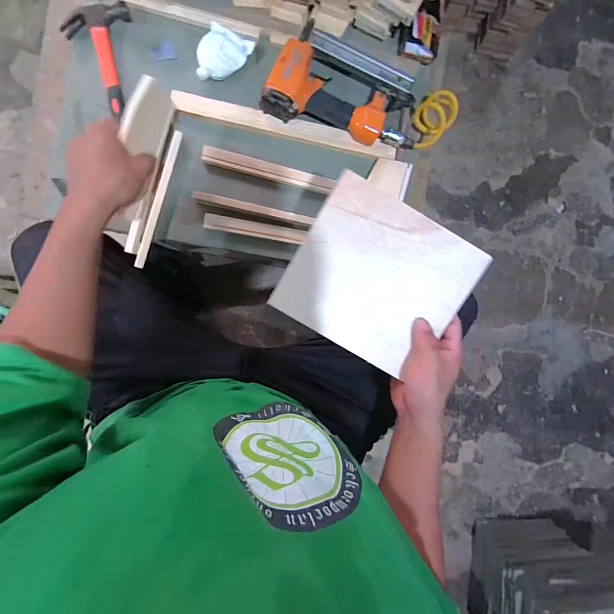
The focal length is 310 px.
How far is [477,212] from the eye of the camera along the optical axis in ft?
3.65

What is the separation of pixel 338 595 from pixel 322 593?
1.1 cm

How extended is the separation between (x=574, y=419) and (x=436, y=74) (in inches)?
50.14

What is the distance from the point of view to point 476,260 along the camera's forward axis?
37.6 centimetres

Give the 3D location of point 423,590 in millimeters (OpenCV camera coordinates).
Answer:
(86, 210, 238)

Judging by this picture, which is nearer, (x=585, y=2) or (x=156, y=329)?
(x=156, y=329)

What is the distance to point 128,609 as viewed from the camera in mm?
156

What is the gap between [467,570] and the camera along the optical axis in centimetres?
112.6

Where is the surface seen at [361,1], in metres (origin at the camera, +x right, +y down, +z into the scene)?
(0.091, -0.508, 0.499)

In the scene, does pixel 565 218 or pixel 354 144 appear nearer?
pixel 354 144

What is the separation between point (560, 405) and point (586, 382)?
14.1cm

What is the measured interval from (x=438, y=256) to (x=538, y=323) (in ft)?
3.45

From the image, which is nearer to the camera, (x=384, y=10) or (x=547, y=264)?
(x=384, y=10)

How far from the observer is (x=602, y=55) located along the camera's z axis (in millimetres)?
1200

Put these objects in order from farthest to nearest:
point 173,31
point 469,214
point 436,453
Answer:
point 469,214 > point 173,31 > point 436,453

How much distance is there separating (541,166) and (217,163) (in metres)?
1.25

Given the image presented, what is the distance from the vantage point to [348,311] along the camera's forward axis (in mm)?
406

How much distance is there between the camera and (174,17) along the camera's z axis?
18.90 inches

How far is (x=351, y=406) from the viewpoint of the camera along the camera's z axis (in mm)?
507

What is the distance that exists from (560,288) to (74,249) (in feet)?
4.80

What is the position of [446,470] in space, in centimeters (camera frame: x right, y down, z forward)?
(49.7, 57.8, 112.4)

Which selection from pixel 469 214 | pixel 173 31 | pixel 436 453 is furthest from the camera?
pixel 469 214

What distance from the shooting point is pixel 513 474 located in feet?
3.69
